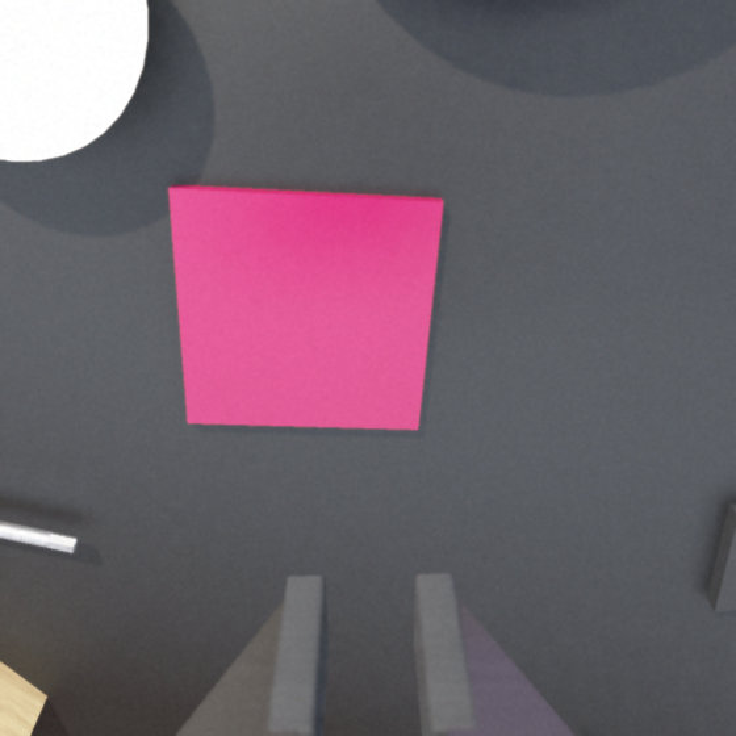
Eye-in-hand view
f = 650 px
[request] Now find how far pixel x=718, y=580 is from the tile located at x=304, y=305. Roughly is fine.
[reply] 22 centimetres.
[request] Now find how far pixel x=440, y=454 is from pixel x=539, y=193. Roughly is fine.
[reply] 11 centimetres.
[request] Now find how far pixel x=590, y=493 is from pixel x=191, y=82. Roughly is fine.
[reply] 21 centimetres.
